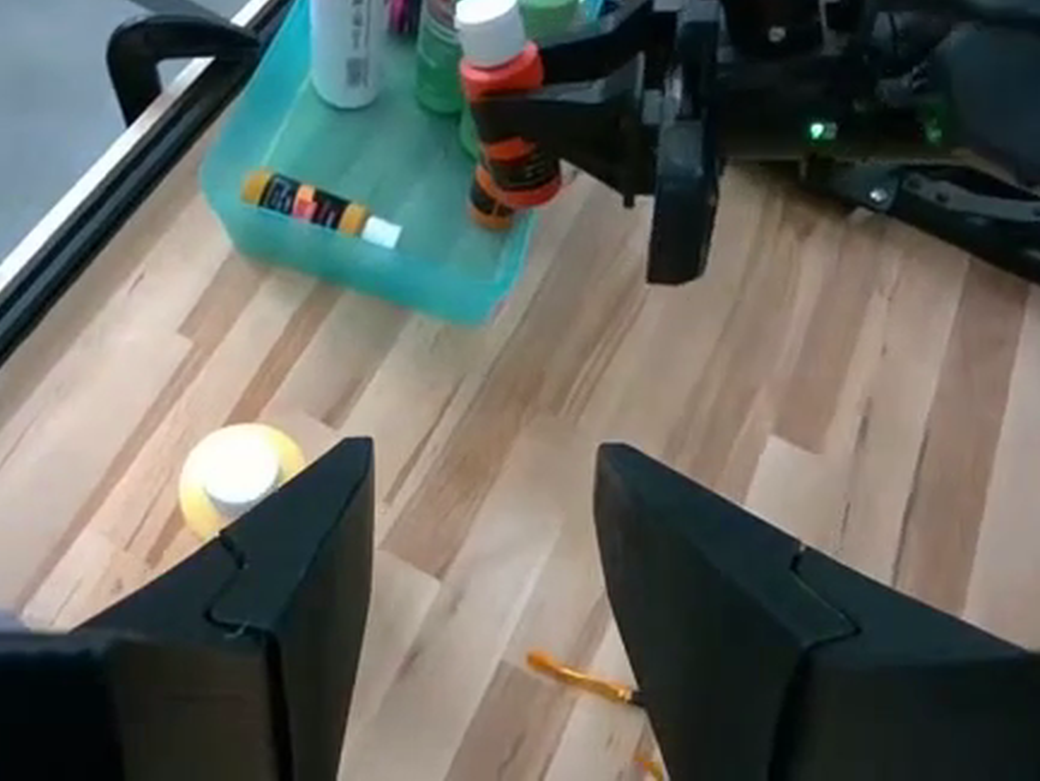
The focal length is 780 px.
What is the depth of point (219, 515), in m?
0.275
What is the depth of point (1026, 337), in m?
0.516
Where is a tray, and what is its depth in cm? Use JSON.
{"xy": [363, 241], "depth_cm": 42.4}
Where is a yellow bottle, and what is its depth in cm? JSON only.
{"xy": [318, 207], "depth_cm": 44.3}
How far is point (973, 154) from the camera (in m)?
0.239
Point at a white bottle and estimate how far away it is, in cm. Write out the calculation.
Position in the image: (349, 13)
Endpoints: (313, 13), (387, 13)
Apparent size = 387 - 313 = 74 px
True size ~ 4.5 cm
Depth = focal length * true size / apparent size = 780 * 4.5 / 74 = 47.4 cm
